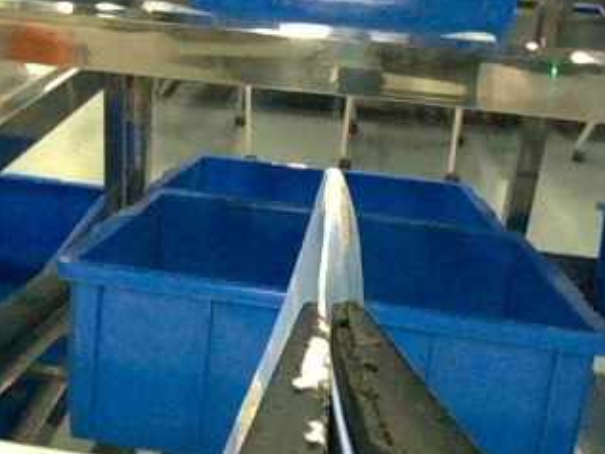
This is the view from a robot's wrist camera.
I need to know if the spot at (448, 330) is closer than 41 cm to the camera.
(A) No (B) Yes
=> (A)
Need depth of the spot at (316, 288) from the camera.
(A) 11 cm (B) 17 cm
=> (A)
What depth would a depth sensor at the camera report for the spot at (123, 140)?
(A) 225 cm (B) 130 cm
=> (B)
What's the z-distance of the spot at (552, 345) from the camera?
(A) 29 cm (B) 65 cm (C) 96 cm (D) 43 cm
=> (B)
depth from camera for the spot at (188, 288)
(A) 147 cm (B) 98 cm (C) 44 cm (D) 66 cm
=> (D)
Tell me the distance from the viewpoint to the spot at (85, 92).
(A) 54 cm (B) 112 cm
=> (B)
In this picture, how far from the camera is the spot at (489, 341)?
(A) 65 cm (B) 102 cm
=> (A)
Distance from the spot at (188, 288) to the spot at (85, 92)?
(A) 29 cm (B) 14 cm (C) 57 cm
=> (C)
